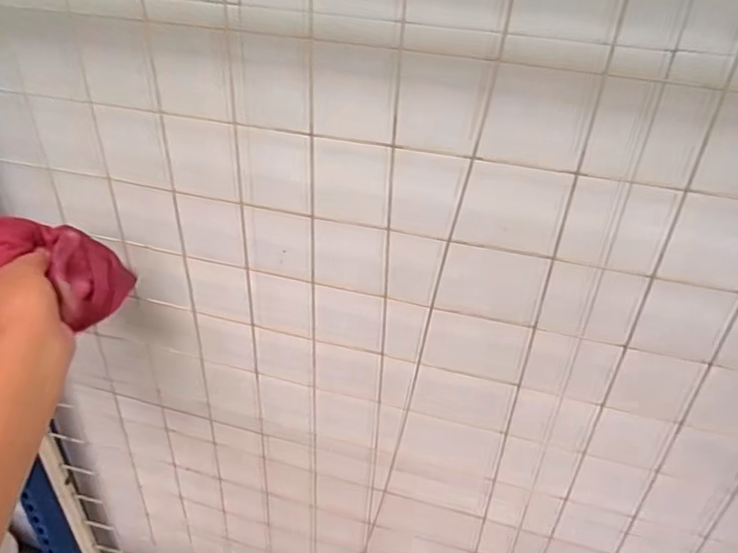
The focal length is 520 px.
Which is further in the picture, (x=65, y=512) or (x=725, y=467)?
(x=65, y=512)

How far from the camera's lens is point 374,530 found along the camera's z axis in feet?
1.84

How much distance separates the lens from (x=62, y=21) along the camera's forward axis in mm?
378

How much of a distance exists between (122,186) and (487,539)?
0.53 m

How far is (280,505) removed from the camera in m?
0.60

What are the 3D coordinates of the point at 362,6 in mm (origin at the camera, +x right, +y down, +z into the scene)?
(-3, -161, 313)

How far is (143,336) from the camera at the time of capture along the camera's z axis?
20.87 inches

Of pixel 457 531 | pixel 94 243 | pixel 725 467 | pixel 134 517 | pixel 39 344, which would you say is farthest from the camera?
pixel 134 517

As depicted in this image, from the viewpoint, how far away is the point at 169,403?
0.57m

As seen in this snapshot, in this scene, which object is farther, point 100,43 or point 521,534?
point 521,534

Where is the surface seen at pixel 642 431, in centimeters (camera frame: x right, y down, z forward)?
(21.7, 12.3, 40.7)

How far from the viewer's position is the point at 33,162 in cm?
45.7

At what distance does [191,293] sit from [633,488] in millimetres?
423

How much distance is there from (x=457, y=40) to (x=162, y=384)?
1.473 feet

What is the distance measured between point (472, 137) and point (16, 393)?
322mm

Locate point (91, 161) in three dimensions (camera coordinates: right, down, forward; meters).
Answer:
(-0.225, -0.093, 0.436)

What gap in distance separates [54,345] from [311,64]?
255 mm

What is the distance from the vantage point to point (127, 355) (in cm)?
55.0

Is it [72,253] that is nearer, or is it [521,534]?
[72,253]

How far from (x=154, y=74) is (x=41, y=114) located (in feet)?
0.38

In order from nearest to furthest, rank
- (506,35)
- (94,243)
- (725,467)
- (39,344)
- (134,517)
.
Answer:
(506,35), (39,344), (725,467), (94,243), (134,517)

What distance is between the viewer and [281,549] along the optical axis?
2.113ft

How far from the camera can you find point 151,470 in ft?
2.10
